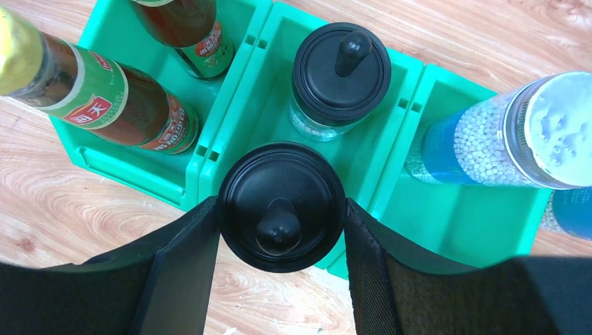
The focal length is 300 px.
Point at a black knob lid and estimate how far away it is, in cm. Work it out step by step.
Position in the image: (356, 42)
Opposite edges: (340, 44), (360, 62)
Size in the image = sqrt((360 - 340)**2 + (62 - 44)**2) = 27 px
True size ~ 1.4 cm
Distance from the camera = focal length * true size / size in the image = 300 * 1.4 / 27 = 15.6 cm
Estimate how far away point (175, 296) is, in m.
0.090
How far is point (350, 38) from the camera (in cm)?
14.5
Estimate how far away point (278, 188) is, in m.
0.137
